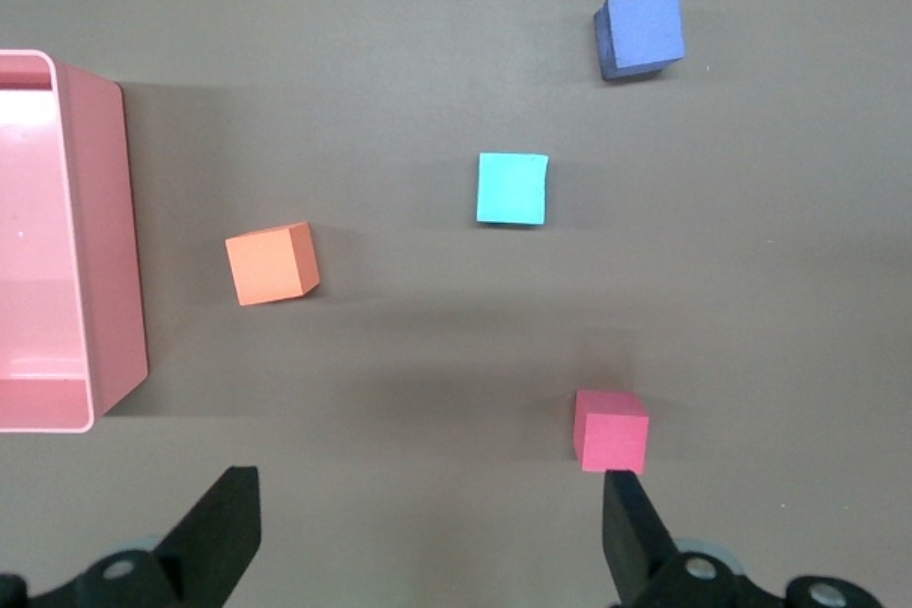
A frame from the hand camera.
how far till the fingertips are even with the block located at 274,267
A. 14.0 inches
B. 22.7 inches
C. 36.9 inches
A
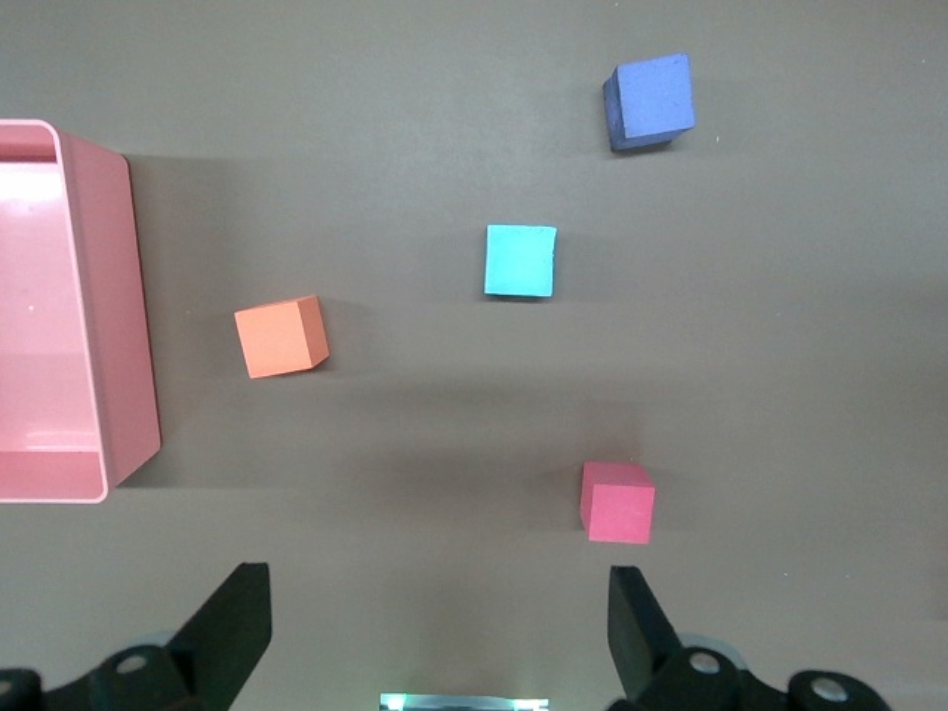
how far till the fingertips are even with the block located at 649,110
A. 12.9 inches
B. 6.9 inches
A
